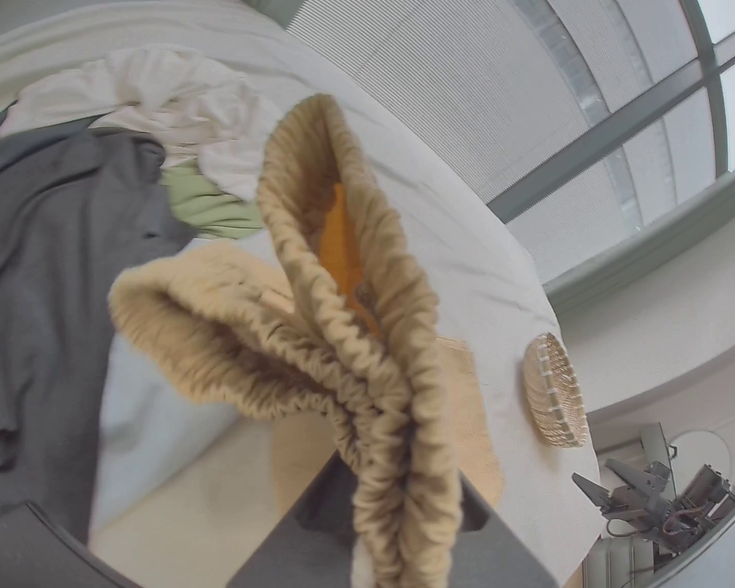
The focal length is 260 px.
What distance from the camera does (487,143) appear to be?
1094 mm

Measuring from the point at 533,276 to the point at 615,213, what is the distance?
28.56 inches

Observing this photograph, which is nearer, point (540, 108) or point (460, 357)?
point (460, 357)

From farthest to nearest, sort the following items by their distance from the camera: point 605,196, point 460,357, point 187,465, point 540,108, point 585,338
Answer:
point 585,338, point 605,196, point 540,108, point 460,357, point 187,465

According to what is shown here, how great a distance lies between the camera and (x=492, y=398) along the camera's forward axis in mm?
398

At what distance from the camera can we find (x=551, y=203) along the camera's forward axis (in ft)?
3.874

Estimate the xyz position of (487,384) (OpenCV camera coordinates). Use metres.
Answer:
(0.205, 0.156, 0.411)

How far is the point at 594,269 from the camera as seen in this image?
4.439ft

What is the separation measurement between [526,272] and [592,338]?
105.9 cm

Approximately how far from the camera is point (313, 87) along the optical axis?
523 millimetres

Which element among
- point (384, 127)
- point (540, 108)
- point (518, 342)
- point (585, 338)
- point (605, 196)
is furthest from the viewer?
point (585, 338)

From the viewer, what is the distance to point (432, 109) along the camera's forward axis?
99.5 centimetres

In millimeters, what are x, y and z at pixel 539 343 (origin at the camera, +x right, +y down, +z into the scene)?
(359, 105, 483)

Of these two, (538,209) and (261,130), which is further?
(538,209)

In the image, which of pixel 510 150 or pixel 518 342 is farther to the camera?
pixel 510 150

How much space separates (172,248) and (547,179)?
1513 millimetres

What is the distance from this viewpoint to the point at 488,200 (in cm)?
134.2

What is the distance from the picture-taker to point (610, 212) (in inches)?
44.90

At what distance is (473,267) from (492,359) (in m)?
0.240

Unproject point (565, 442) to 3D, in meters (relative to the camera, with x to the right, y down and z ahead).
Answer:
(0.388, 0.296, 0.394)

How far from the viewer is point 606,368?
1366 mm

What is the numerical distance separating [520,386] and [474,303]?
205 millimetres

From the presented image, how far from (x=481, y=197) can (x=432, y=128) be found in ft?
1.586
